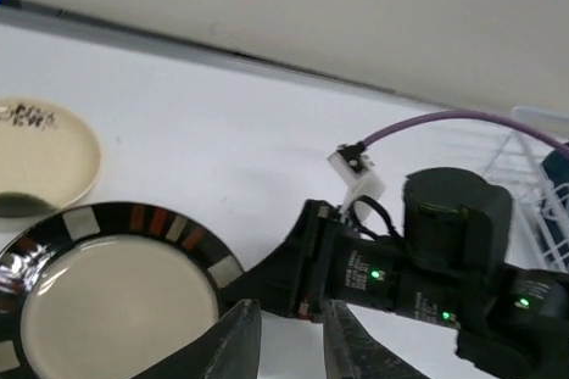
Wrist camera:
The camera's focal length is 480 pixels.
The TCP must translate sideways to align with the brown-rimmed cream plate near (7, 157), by 284 millimetres left.
